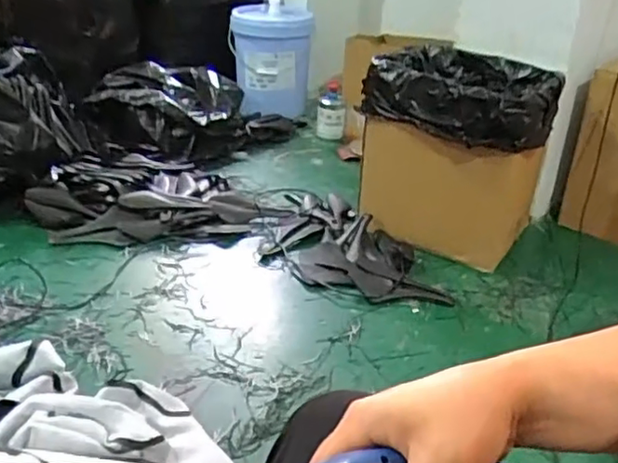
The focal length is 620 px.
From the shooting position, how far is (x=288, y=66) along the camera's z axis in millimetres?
2224

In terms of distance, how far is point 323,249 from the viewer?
4.748 feet

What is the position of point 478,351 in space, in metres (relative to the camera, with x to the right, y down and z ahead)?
(0.334, 0.237, 1.221)

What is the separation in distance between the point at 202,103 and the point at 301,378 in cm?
107.4

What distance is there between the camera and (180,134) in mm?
1876

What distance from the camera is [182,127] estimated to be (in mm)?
1865

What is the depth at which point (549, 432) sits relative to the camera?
0.342 metres

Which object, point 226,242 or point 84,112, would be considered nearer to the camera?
point 226,242

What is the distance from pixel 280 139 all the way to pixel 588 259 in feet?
3.400

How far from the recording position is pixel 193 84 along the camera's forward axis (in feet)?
6.245

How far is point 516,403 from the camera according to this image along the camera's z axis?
1.053 feet

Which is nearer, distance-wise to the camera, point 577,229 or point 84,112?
point 577,229

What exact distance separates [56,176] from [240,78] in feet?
2.898

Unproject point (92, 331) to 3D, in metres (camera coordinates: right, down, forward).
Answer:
(-0.419, 0.194, 1.203)

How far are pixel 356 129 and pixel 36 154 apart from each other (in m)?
1.082

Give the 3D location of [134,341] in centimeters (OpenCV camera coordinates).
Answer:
(-33.2, 21.0, 118.2)

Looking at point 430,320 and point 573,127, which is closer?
point 430,320

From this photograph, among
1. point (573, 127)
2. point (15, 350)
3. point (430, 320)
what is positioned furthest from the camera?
point (573, 127)

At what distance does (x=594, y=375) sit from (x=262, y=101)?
2010 millimetres

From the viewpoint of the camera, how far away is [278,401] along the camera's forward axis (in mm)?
1060

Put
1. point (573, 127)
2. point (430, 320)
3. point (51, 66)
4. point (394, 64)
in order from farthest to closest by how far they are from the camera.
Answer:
point (51, 66)
point (573, 127)
point (394, 64)
point (430, 320)

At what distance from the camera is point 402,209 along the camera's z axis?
1559 mm

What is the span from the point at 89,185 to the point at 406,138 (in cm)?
76.5
